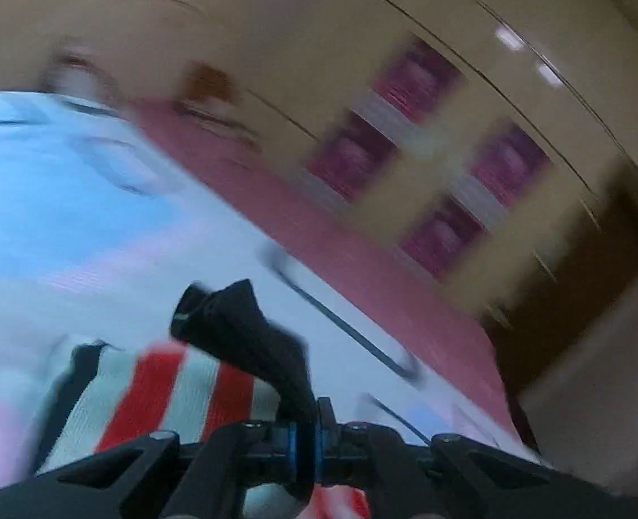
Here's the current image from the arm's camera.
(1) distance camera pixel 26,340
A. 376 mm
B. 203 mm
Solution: B
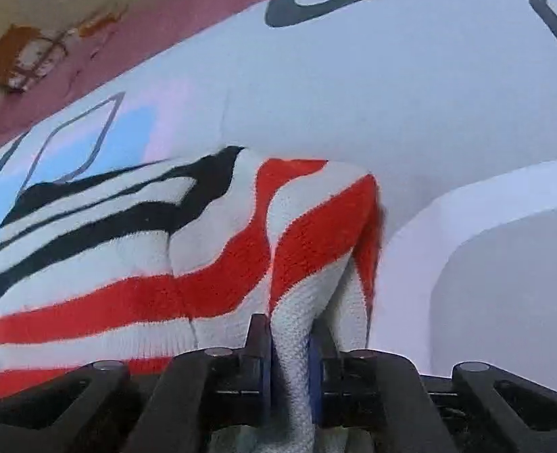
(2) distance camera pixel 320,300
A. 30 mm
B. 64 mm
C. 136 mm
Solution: C
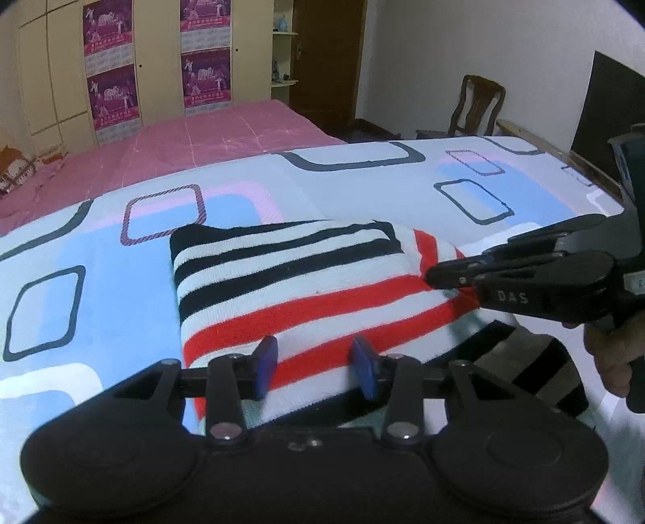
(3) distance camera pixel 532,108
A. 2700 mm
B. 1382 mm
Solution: B
